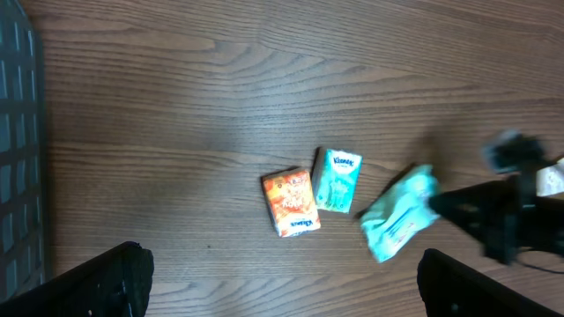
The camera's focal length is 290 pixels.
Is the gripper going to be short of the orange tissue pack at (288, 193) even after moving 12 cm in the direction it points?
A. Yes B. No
A
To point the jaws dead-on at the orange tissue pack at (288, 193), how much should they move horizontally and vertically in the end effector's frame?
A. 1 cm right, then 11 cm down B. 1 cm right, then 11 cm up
A
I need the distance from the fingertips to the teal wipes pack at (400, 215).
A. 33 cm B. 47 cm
A
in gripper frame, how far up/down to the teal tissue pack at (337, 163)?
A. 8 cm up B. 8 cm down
B
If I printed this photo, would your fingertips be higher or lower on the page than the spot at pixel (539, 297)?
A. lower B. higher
B
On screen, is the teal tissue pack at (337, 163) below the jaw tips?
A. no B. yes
A
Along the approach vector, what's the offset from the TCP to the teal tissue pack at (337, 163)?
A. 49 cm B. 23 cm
B
